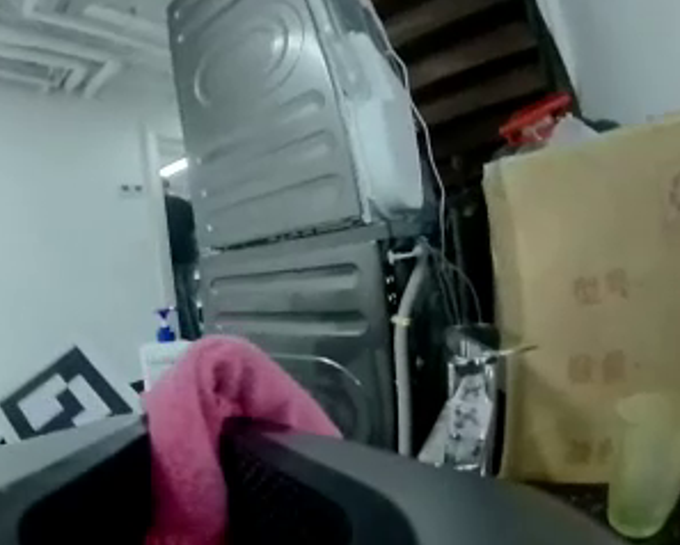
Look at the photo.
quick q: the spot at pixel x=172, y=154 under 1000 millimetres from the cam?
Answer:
no
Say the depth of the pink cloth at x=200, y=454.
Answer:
Depth: 91 millimetres.
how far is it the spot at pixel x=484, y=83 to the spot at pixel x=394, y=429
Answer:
Somewhere around 1829 millimetres.
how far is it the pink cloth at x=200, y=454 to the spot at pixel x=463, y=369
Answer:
Around 270 millimetres, point to point.
